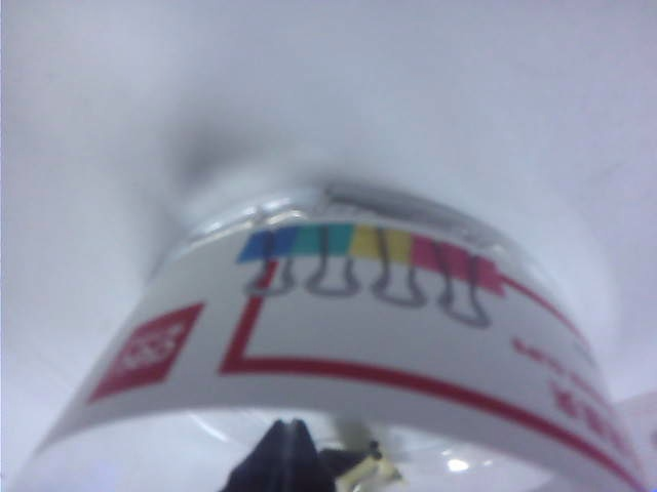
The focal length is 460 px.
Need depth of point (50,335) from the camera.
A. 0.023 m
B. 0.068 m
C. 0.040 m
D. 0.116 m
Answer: D.
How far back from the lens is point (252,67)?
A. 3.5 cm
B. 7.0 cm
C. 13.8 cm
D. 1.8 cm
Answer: B.
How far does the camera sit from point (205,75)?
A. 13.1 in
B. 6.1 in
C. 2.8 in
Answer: C.
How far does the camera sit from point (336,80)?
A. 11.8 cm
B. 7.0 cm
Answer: B.
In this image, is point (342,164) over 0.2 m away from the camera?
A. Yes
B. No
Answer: B.
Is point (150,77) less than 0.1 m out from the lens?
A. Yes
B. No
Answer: A.
